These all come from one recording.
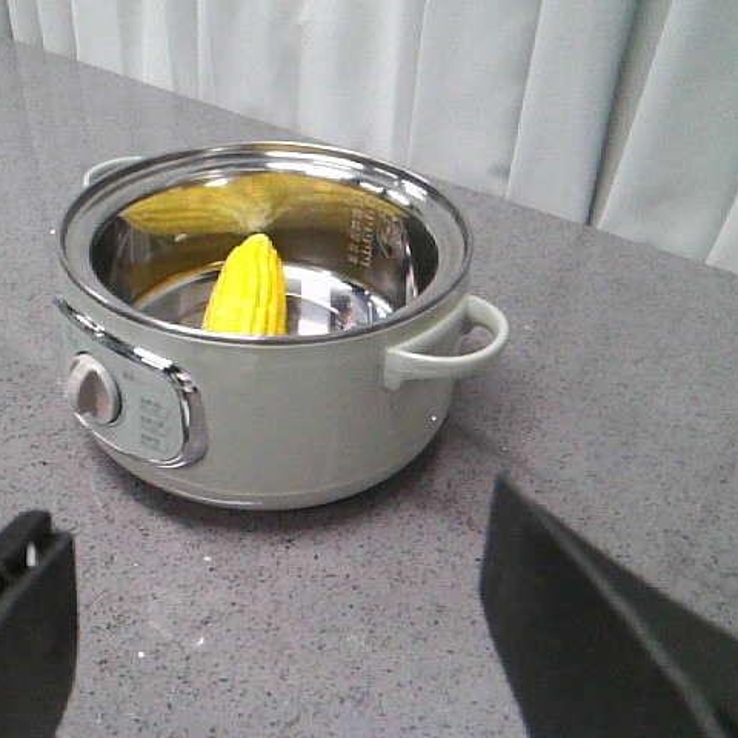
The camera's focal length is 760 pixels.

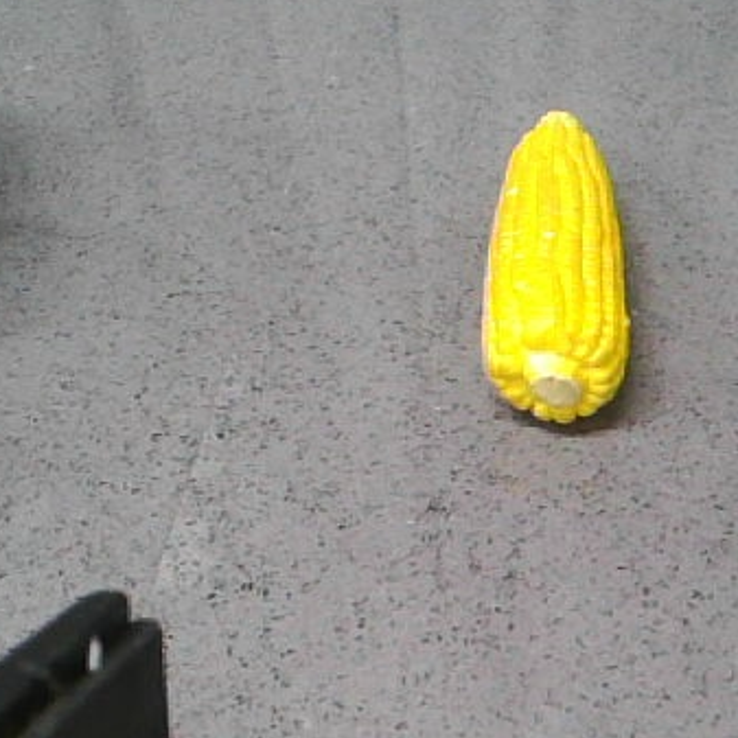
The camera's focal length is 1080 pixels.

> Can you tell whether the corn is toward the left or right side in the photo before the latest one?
Left
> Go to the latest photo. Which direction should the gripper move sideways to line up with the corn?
Right
